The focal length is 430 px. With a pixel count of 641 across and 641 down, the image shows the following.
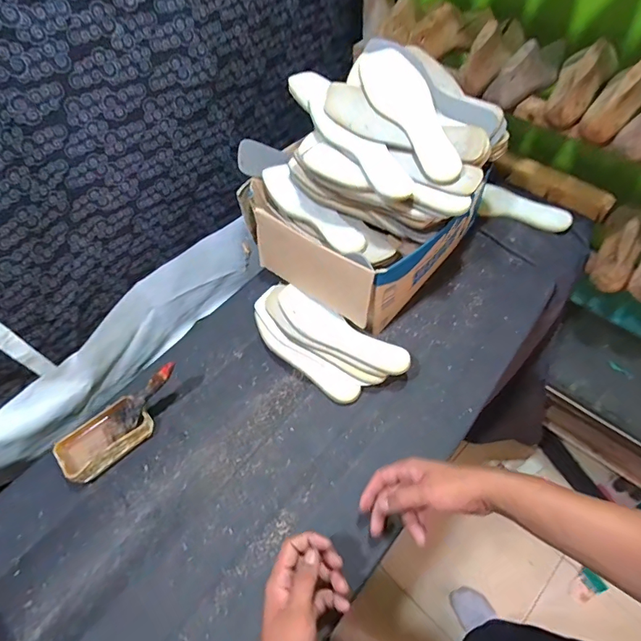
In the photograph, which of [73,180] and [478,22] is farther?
[478,22]

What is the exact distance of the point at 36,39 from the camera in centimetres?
54.5

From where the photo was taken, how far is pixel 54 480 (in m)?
0.61

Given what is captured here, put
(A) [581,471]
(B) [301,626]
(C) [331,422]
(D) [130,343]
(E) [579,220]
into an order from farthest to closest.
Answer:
(A) [581,471]
(D) [130,343]
(E) [579,220]
(C) [331,422]
(B) [301,626]

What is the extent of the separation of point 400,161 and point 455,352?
1.055ft

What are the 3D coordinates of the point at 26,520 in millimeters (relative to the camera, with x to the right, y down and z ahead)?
(-408, 278, 595)

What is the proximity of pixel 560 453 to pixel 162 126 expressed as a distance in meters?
1.53

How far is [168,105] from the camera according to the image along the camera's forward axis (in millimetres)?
719

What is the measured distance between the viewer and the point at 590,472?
1440 millimetres

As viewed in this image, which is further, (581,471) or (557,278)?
(581,471)

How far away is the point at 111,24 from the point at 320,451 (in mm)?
674

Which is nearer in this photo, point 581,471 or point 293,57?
point 293,57

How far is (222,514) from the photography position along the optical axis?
596mm

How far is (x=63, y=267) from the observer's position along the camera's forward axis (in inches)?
28.37

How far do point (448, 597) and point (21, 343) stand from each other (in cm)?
132.6

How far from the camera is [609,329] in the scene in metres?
1.02

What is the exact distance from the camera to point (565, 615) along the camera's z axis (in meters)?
1.18

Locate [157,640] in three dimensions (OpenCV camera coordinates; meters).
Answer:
(-0.198, 0.389, 0.520)

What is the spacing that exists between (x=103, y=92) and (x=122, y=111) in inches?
1.52

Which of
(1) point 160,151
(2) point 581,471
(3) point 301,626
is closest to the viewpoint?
(3) point 301,626

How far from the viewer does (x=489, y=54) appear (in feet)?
2.39

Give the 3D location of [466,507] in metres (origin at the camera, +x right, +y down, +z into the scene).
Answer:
(0.163, 0.210, 0.479)

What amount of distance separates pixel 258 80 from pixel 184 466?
71.4 cm
